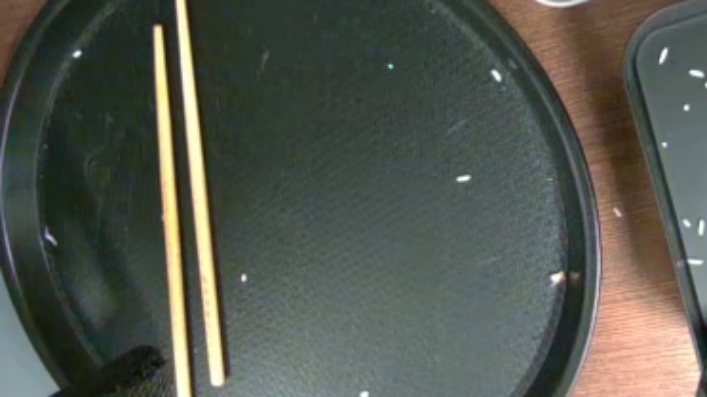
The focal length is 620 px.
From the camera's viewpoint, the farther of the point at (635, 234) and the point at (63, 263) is the point at (63, 263).
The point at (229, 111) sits 357 mm from the camera.
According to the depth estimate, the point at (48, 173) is 412 mm from the camera.
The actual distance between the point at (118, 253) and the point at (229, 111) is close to 125 mm.
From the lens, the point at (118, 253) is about 410 mm away.
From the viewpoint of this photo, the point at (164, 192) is 386 mm away.
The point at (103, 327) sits 431 mm from the camera.
